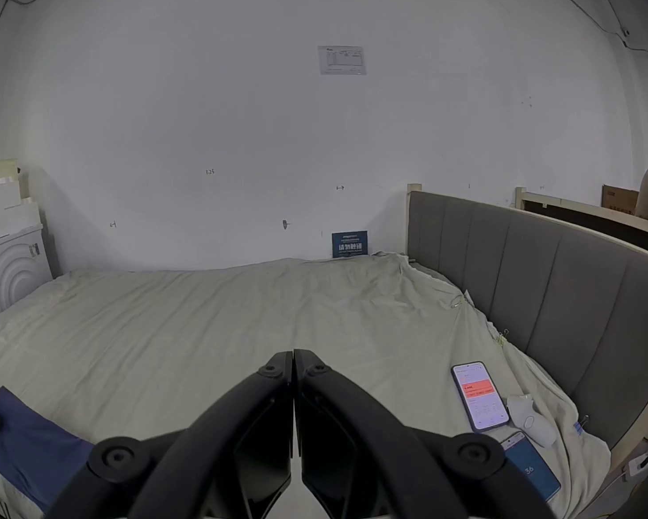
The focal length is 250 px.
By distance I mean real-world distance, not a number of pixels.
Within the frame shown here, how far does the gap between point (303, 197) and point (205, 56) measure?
87.9cm

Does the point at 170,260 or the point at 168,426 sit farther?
the point at 170,260

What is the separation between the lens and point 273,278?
982 mm

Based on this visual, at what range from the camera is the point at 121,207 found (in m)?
1.023

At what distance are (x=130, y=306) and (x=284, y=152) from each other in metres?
0.916

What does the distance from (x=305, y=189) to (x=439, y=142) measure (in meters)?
0.743

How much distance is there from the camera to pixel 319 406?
7.5 cm

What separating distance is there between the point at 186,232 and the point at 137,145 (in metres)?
0.537

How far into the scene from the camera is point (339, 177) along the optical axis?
113.2 cm

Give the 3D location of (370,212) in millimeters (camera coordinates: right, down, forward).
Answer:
(229, -227, 1201)

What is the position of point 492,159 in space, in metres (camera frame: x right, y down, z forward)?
(0.991, -0.552, 1.183)

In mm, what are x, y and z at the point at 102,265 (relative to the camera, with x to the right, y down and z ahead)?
(-1305, 61, 1100)

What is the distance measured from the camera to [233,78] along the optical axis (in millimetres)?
913

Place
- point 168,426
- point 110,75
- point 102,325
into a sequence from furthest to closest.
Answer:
point 110,75, point 102,325, point 168,426

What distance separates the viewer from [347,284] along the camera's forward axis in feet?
2.914

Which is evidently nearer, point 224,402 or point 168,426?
point 224,402

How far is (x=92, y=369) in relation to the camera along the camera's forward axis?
0.404 metres

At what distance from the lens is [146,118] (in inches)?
35.50

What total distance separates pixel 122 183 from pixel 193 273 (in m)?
0.636

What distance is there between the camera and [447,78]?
1017mm

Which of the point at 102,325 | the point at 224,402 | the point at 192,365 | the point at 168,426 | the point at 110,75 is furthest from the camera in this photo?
the point at 110,75

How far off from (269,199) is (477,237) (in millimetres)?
876
